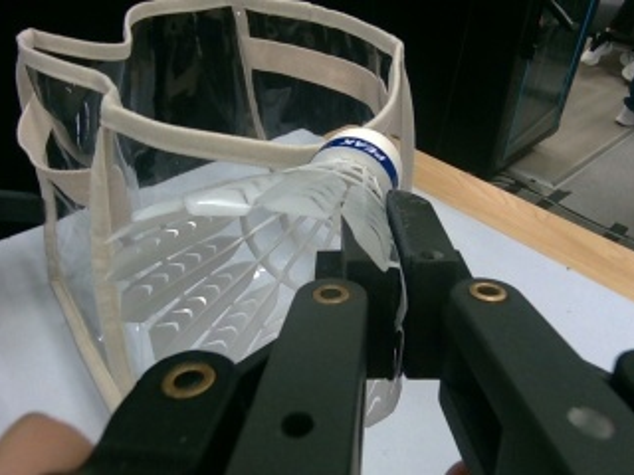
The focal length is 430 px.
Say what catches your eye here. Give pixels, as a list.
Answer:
- shuttlecock (258, 238)

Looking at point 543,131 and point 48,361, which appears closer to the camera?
point 48,361

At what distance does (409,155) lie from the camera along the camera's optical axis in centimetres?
29.2

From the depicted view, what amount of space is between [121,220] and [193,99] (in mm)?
228

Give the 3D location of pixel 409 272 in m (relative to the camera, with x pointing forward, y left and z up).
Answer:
(0.082, -0.018, -0.007)

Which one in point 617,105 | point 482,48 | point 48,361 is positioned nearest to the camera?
point 48,361

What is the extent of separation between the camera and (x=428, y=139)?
4.851 ft

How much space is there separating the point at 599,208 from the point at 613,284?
4.836 ft

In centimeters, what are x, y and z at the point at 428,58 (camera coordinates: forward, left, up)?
(130.5, -34.7, 55.5)

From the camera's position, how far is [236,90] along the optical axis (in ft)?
1.339

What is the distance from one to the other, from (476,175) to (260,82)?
1.411m

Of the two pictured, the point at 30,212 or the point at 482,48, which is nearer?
the point at 30,212

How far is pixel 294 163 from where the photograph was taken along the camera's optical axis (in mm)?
165

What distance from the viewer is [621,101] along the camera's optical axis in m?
2.388

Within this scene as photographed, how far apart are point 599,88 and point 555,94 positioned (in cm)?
116.9

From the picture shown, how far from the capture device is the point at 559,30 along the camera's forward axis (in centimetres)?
145.3

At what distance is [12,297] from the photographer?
0.395 m

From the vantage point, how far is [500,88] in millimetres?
1389
